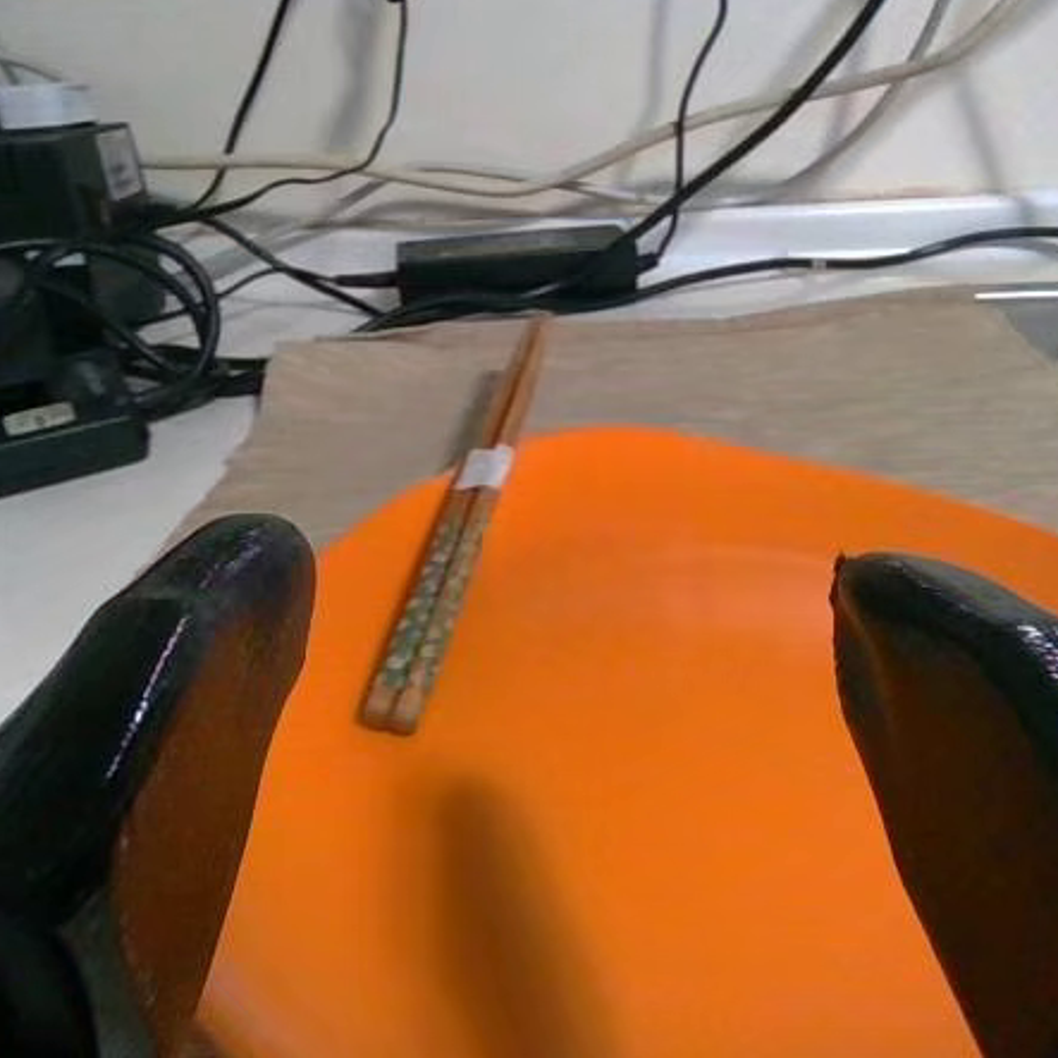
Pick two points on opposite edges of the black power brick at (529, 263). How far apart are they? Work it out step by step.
Real size ~ 13.5 cm
Edges: (397, 268), (638, 259)
Size in the image = sqrt((638 - 397)**2 + (268 - 259)**2) = 241 px
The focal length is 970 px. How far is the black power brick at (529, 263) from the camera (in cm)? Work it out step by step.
Depth = focal length * real size / size in the image = 970 * 13.5 / 241 = 54.3 cm
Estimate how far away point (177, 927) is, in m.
0.069
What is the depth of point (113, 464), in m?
0.395
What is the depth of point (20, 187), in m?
0.490
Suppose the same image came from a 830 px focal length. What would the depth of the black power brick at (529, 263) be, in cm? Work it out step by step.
Depth = focal length * real size / size in the image = 830 * 13.5 / 241 = 46.5 cm
